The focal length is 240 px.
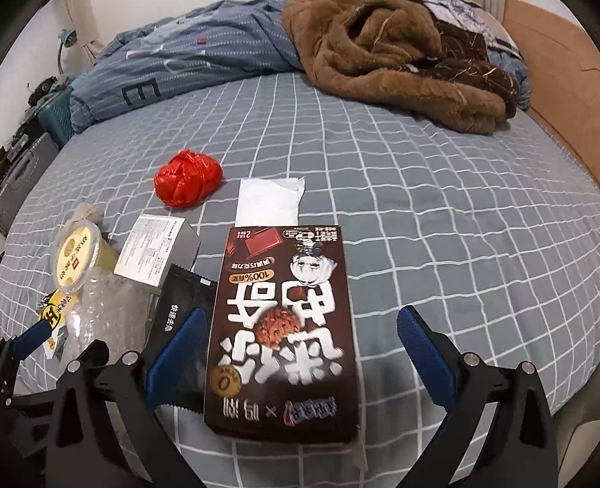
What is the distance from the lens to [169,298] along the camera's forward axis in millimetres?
177

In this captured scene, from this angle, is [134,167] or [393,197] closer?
[393,197]

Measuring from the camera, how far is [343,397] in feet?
0.368

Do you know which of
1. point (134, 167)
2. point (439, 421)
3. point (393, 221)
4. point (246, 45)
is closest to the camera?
point (439, 421)

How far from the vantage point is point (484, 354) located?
156 millimetres

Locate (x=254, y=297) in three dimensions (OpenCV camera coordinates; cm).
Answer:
(-3.0, 3.6, 15.3)

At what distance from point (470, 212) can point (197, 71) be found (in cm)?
79.1

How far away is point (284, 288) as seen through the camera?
15.6cm

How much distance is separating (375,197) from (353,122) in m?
0.200

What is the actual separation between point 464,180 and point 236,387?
36.6 centimetres

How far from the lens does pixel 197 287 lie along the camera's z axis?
0.639 feet

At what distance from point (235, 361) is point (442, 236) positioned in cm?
23.7

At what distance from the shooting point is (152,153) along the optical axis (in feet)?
1.235

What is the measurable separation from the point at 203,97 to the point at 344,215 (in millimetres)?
584

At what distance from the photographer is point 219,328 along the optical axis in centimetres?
14.1

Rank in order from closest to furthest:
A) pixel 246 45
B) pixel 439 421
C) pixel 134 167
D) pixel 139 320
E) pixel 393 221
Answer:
pixel 439 421, pixel 139 320, pixel 393 221, pixel 134 167, pixel 246 45

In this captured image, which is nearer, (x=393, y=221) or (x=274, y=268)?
(x=274, y=268)

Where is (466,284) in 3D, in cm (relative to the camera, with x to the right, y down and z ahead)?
(17.2, 4.2, 19.8)

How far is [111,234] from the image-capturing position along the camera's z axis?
0.837ft

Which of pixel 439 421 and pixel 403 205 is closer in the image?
pixel 439 421

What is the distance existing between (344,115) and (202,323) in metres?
0.430

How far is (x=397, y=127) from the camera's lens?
0.366 meters

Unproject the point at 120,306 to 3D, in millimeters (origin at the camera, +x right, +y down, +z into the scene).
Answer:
(-157, 54, 157)
